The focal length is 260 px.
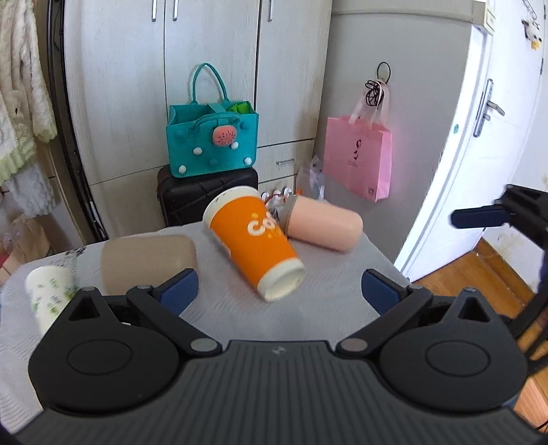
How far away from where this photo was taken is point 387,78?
753mm

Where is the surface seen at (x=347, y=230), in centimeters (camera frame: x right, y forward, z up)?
(9.7, 34.0, -2.5)

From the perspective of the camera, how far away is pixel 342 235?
0.34 m

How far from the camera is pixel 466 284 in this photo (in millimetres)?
1141

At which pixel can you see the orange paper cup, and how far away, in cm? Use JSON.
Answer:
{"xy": [255, 241], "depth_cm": 27.9}

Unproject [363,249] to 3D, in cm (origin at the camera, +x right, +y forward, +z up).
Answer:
(13.2, 37.2, -5.8)

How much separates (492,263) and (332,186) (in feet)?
4.16

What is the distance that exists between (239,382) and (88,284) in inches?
12.78

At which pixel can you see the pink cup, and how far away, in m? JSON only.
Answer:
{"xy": [325, 226], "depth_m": 0.344}

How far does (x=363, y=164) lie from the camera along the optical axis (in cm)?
86.9

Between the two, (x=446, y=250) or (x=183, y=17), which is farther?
(x=446, y=250)

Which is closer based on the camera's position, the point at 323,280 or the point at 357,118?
the point at 323,280

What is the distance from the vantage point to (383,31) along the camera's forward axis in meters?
0.69

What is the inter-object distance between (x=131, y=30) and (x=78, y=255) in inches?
27.73

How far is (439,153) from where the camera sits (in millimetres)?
651

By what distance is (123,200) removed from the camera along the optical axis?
863 millimetres

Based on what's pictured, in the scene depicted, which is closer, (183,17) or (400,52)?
(183,17)

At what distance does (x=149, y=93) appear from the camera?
0.71m

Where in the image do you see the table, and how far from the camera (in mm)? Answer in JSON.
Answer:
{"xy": [325, 308], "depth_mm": 284}

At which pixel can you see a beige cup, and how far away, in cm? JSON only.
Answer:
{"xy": [147, 260], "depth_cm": 23.4}

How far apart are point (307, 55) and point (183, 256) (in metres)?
1.00
